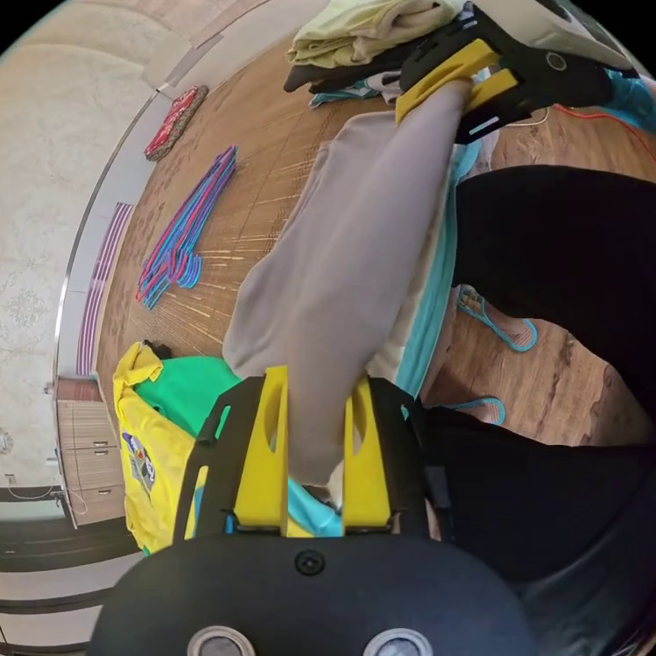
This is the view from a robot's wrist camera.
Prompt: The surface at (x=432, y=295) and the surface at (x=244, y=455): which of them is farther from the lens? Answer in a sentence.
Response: The surface at (x=432, y=295) is more distant.

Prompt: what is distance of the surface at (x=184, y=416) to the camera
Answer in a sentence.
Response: It's about 35.8 cm away.

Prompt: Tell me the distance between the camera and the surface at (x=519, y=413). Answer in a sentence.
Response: It's about 55.9 cm away.

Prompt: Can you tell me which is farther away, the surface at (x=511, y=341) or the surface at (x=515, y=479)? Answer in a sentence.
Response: It's the surface at (x=511, y=341).

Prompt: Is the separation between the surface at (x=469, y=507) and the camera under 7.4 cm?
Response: No.

